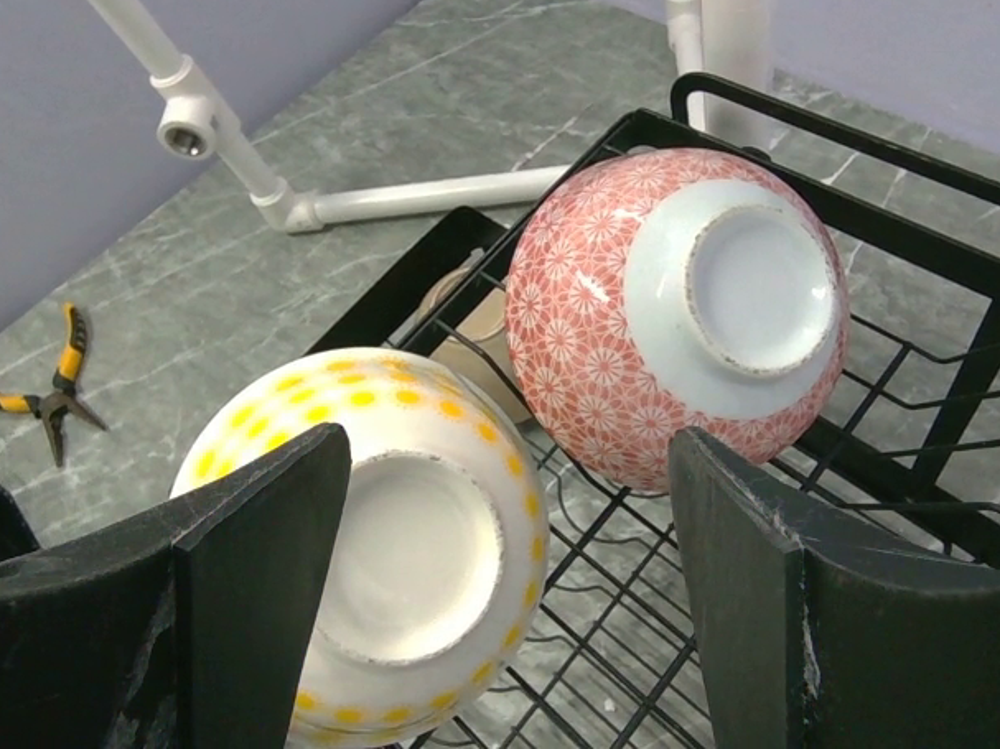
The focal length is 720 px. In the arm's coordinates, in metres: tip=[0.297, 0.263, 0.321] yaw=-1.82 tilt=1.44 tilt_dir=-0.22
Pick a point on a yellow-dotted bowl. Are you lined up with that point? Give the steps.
Yellow-dotted bowl: pixel (437, 568)
Where the gripper would land if it went straight down: (645, 670)
Gap right in the picture ~ -0.030 m
Gap up in the picture ~ -0.014 m, ignoring height (the point only appears above the landing spot because of the viewpoint)
Picture right, in the arm's axes = (cos(yaw), sin(yaw)) = (cos(-1.82), sin(-1.82)) = (-0.247, -0.969)
Picture up, in the arm's axes = (-sin(yaw), cos(yaw)) = (0.969, -0.247)
Move = gap right * picture right + gap up * picture up = -0.030 * (-0.247, -0.969) + (-0.014) * (0.969, -0.247) = (-0.006, 0.033) m
New position = tip + move = (0.297, 0.263) + (-0.006, 0.033) = (0.291, 0.296) m
Length of the move = sqrt((-0.006)**2 + 0.033**2) = 0.034 m
Lined up (within 0.02 m)? 0.034 >= 0.02, so no
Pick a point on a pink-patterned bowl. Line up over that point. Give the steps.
Pink-patterned bowl: pixel (674, 279)
Where the gripper would land if it went straight down: (645, 670)
Gap right in the picture ~ 0.038 m
Gap up in the picture ~ 0.053 m
Picture right, in the arm's axes = (cos(yaw), sin(yaw)) = (cos(-1.82), sin(-1.82)) = (-0.247, -0.969)
Picture up, in the arm's axes = (-sin(yaw), cos(yaw)) = (0.969, -0.247)
Move = gap right * picture right + gap up * picture up = 0.038 * (-0.247, -0.969) + 0.053 * (0.969, -0.247) = (0.042, -0.050) m
New position = tip + move = (0.297, 0.263) + (0.042, -0.050) = (0.339, 0.213) m
Length of the move = sqrt(0.042**2 + (-0.050)**2) = 0.065 m
Lined up before moving (within 0.02 m)? 0.065 >= 0.02, so no
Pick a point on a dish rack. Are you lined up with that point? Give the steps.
Dish rack: pixel (602, 682)
Where the gripper would land if it went straight down: (645, 670)
Gap right in the picture ~ -0.026 m
Gap up in the picture ~ -0.004 m
Picture right, in the arm's axes = (cos(yaw), sin(yaw)) = (cos(-1.82), sin(-1.82)) = (-0.247, -0.969)
Picture up, in the arm's axes = (-sin(yaw), cos(yaw)) = (0.969, -0.247)
Move = gap right * picture right + gap up * picture up = -0.026 * (-0.247, -0.969) + (-0.004) * (0.969, -0.247) = (0.003, 0.026) m
New position = tip + move = (0.297, 0.263) + (0.003, 0.026) = (0.300, 0.289) m
Length of the move = sqrt(0.003**2 + 0.026**2) = 0.026 m
Lined up (within 0.02 m)? 0.026 >= 0.02, so no
